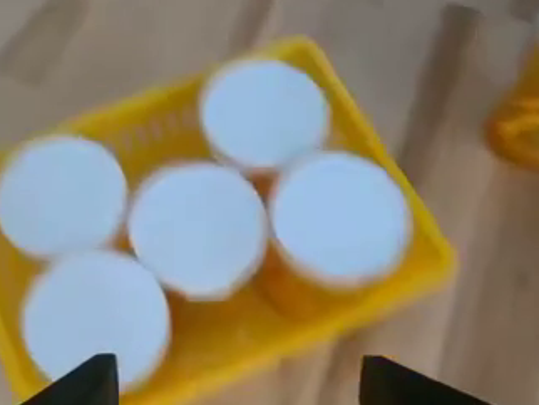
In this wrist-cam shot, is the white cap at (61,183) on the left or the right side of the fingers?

left

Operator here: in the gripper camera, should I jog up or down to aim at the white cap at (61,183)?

up

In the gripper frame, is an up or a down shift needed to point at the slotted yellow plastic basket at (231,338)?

down

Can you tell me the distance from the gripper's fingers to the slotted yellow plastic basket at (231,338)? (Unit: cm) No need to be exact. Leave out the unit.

7

